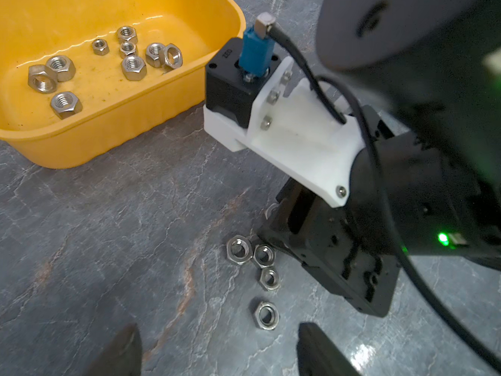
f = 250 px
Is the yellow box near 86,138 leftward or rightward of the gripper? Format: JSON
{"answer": "left"}

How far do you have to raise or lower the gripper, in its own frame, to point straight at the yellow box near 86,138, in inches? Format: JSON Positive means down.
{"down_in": -1.3}

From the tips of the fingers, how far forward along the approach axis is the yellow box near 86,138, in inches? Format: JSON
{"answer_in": 5.4}

